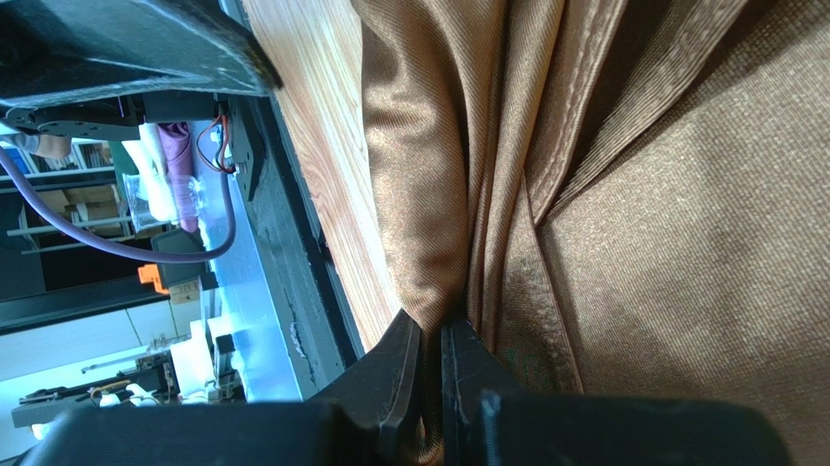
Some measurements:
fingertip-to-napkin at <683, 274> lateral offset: 2 inches right
